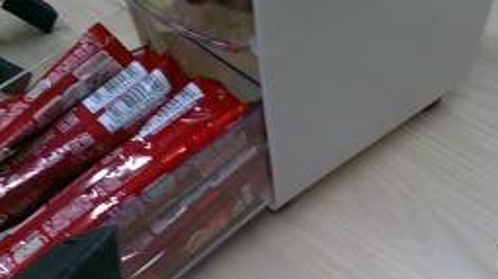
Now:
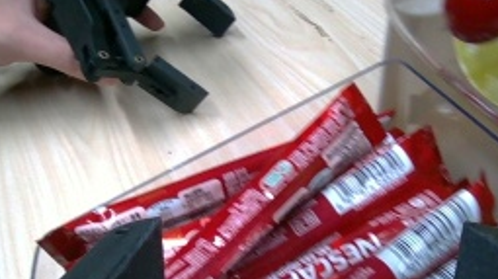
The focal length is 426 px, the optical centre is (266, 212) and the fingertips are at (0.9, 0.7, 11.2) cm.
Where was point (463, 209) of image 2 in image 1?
[154, 81]
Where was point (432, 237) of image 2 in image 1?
[132, 100]
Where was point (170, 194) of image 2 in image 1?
out of view
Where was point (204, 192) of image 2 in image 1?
out of view
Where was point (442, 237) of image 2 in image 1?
[139, 99]
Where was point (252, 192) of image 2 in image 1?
[19, 104]
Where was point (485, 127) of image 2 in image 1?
[189, 38]
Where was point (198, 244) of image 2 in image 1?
out of view
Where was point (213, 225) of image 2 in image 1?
out of view
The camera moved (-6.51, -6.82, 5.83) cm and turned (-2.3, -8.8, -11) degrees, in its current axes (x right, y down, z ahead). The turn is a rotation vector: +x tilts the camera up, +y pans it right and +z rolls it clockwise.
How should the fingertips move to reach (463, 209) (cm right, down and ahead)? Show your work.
Same point in image 1: (154, 81)
Lens distortion: small
With the camera's turn undone = (154, 81) rotated by (2.3, 8.8, 11) degrees = (248, 53)
Disparity in x = 248 - 463 = -215 px
Pixels from centre = 248 - 266 = -18 px
Depth = (focal length × move right - pixels from centre × move ahead) / disparity = (426 × (-6.51) - (-18) × 5.83) / (-215) = (-2773.26 - (-104.94)) / (-215) = -2668.32 / (-215) = 12.4 cm
Right of the camera = (x - centre x) × depth / focal length = (463 - 266) × 12.4 / 426 = 5.7 cm
Down from the camera = (y - centre y) × depth / focal length = (209 - 212) × 12.4 / 426 = -0.1 cm
Offset = (right, down, depth) - fingertips = (5.7, -0.1, 12.4) - (0.9, 0.7, 11.2) = (4.8, -0.8, 1.2) cm
Between the fingers? maybe
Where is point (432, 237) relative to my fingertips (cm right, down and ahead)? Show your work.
Same point in image 1: (132, 100)
Lens distortion: small
With the camera's turn undone = (132, 100) rotated by (2.3, 8.8, 11) degrees = (224, 68)
Disparity in x = 224 - 432 = -208 px
Pixels from centre = 224 - 266 = -42 px
Depth = (focal length × move right - pixels from centre × move ahead) / disparity = (426 × (-6.51) - (-42) × 5.83) / (-208) = (-2773.26 - (-244.86)) / (-208) = -2528.4 / (-208) = 12.2 cm
Right of the camera = (x - centre x) × depth / focal length = (432 - 266) × 12.2 / 426 = 4.8 cm
Down from the camera = (y - centre y) × depth / focal length = (237 - 212) × 12.2 / 426 = 0.7 cm
Offset = (right, down, depth) - fingertips = (4.8, 0.7, 12.2) - (0.9, 0.7, 11.2) = (3.9, 0.0, 1.0) cm
Between the fingers? maybe
